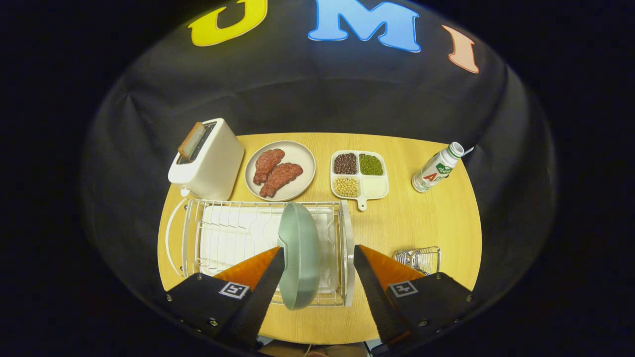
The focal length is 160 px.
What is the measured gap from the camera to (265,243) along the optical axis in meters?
0.338

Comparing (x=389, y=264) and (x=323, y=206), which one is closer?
(x=389, y=264)

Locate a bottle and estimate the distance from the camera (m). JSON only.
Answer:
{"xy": [437, 168], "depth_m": 0.308}

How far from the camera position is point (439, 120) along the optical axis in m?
0.513

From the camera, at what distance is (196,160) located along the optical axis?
278mm

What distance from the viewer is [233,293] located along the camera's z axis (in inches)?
2.22

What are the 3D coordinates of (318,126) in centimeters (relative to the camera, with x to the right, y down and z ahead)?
(-1.5, -26.0, 59.5)

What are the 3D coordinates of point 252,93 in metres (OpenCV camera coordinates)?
(-0.230, -0.347, 0.423)

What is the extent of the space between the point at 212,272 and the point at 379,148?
0.654m

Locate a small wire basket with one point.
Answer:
(420,259)

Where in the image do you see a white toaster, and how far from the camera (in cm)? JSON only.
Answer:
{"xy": [208, 158], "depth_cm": 30.5}

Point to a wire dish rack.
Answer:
(218,233)

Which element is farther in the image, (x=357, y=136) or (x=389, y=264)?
(x=357, y=136)

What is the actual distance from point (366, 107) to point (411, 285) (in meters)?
0.598

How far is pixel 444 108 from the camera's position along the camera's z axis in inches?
17.61

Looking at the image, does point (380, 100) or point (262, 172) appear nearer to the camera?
point (262, 172)

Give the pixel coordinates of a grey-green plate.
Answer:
[299,253]

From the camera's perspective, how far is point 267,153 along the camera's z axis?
464mm

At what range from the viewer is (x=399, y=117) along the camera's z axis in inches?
21.19

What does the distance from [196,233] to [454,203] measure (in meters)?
0.788

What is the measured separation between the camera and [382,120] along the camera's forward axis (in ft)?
1.843

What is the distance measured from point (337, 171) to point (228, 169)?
0.301m
